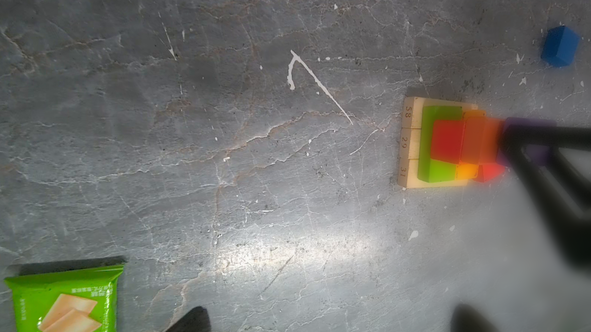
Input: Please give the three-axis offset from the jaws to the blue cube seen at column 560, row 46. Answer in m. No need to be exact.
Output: Right: 0.24 m, then up: 0.09 m, then forward: 0.23 m.
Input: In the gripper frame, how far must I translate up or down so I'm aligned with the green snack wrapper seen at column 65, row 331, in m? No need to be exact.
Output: Down: 0.06 m.
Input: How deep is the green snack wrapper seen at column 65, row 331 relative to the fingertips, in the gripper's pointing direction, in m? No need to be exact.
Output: Roughly 0.04 m.
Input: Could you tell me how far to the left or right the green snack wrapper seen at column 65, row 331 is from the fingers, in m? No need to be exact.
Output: Left: 0.16 m.
